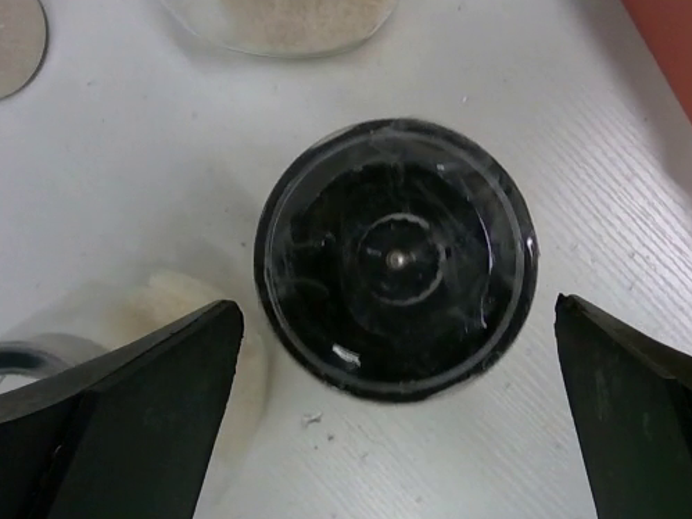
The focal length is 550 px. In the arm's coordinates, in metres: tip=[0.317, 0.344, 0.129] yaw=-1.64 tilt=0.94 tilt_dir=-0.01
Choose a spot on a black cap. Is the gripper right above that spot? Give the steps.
Black cap: at (395, 262)
Going straight down, the gripper lands at: (396, 309)
Offset right in the image: about 0.003 m
Offset up in the image: about 0.012 m
Image right, in the arm's axes = (cos(yaw), sin(yaw)) = (cos(-1.64), sin(-1.64)) = (-0.069, -0.998)
Image up, in the arm's axes = (-sin(yaw), cos(yaw)) = (0.998, -0.069)
Move = offset right * image right + offset up * image up = 0.003 * (-0.069, -0.998) + 0.012 * (0.998, -0.069) = (0.012, -0.004) m
Target = tip + move = (0.317, 0.344) + (0.012, -0.004) = (0.329, 0.340) m
Distance to move = sqrt(0.012^2 + (-0.004)^2) = 0.013 m
Lined up (within 0.02 m)? 0.013 < 0.02, so yes
